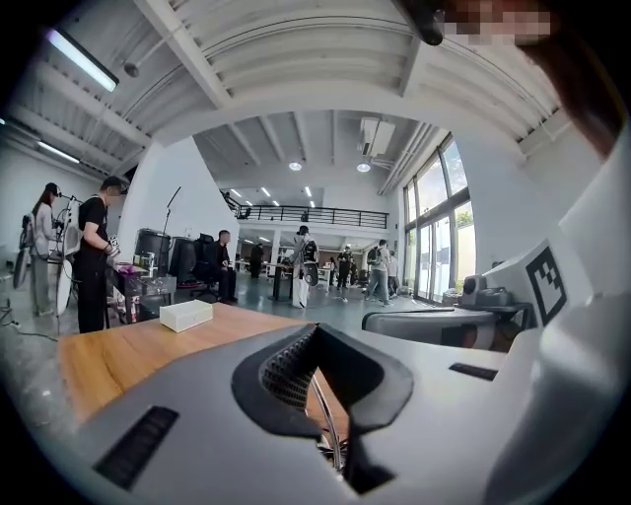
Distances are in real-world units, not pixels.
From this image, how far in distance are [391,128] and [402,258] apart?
4.640m

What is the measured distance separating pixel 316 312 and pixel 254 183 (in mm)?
6891

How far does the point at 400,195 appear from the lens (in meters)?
5.654

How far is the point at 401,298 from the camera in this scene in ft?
14.574

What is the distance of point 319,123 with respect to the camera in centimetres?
454.7

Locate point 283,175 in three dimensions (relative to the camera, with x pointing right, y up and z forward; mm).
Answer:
(-1591, 3841, 6794)

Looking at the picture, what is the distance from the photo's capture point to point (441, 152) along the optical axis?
304.0 cm

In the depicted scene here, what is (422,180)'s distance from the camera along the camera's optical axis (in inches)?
168.44

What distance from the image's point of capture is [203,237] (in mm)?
2363

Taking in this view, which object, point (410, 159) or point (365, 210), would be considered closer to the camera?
point (410, 159)

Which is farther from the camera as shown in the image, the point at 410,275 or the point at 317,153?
the point at 317,153

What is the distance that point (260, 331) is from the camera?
696 millimetres

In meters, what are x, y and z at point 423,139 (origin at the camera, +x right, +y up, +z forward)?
(3.246, 3.414, 3.254)

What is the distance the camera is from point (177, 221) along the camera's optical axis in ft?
8.047

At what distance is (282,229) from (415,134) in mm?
6031

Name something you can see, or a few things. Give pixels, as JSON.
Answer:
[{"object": "tall windows", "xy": [434, 213]}]

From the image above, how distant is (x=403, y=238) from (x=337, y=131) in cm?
492.3
